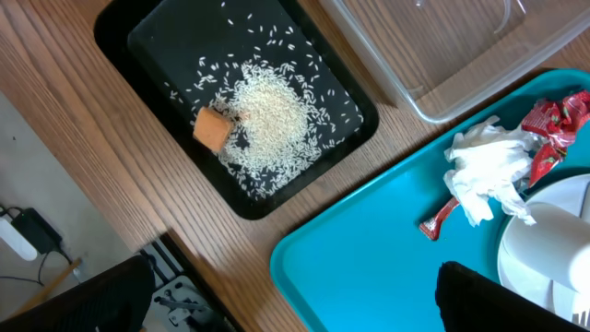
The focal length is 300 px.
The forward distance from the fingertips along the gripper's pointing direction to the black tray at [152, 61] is 28.8 cm.
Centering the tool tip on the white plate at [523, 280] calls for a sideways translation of 26.9 cm to the right.
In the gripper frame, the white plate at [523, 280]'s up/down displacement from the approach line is 20.3 cm down.
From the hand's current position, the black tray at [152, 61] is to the left.
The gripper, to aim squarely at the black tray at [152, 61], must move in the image up.
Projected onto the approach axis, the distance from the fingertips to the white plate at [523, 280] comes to 18.5 cm.
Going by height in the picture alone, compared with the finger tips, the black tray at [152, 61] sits higher.
